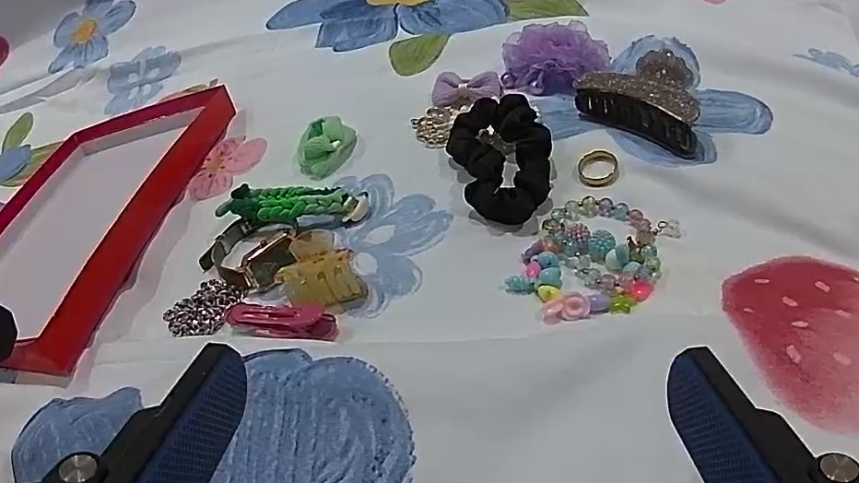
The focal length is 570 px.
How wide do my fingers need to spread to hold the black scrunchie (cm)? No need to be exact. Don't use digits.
five centimetres

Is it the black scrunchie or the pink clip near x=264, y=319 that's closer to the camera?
the pink clip

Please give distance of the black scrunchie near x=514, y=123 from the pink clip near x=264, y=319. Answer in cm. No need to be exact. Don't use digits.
eighteen centimetres

